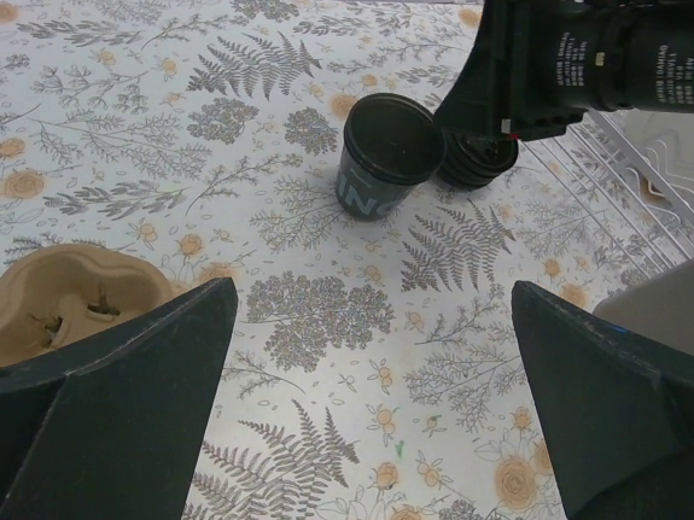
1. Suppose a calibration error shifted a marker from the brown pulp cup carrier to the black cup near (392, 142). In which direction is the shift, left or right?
Right.
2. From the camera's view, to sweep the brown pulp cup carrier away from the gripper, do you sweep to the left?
Yes.
